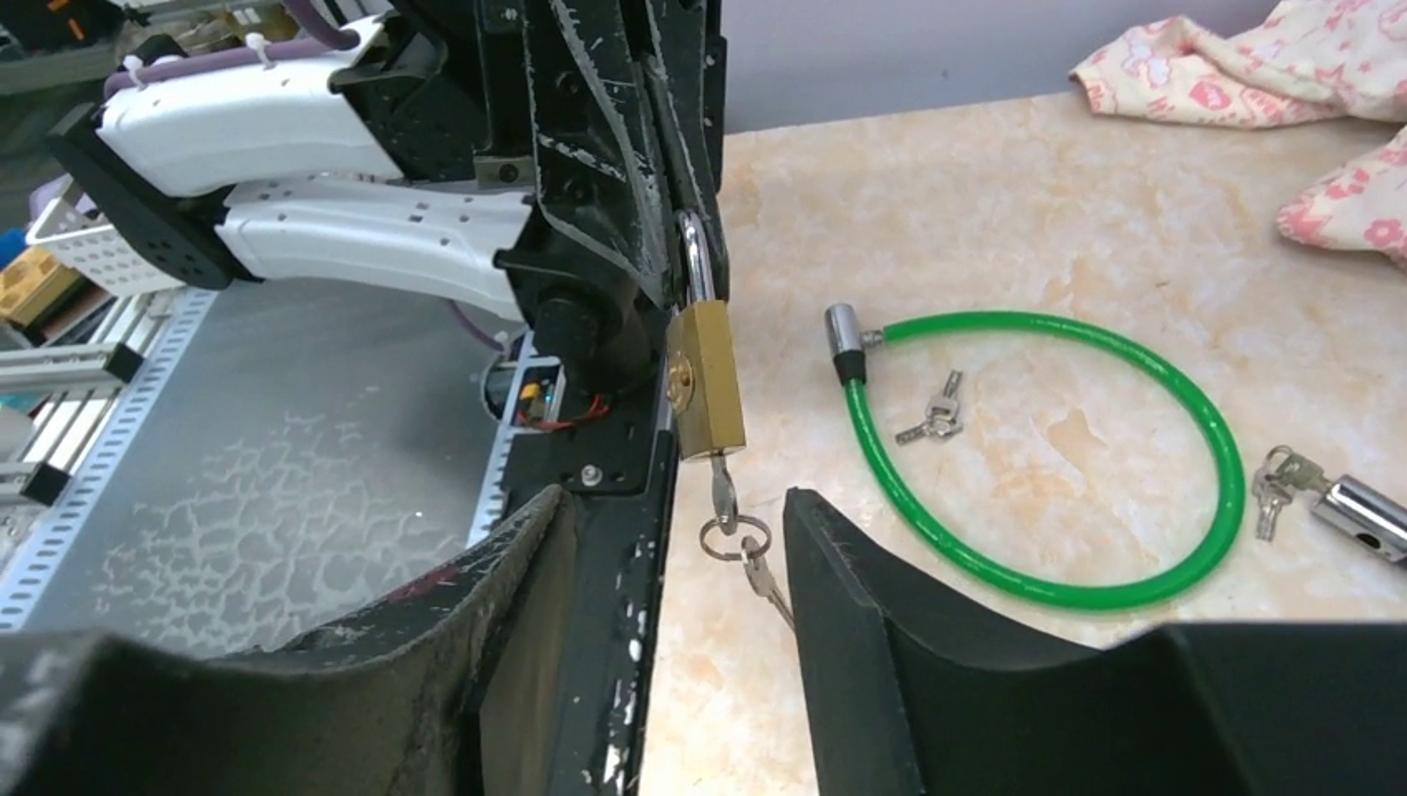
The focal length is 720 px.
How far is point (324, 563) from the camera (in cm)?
48.5
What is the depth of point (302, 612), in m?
0.467
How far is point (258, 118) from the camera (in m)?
0.351
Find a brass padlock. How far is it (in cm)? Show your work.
Location: (701, 388)
Opposite edges: (690, 306), (712, 453)
Size in pixels = √((712 − 690)² + (453 − 306)²) = 149 px
Physical size ≈ 3.2 cm
Distance = focal length × physical size ÷ size in pixels = 720 × 3.2 ÷ 149 = 15.5 cm
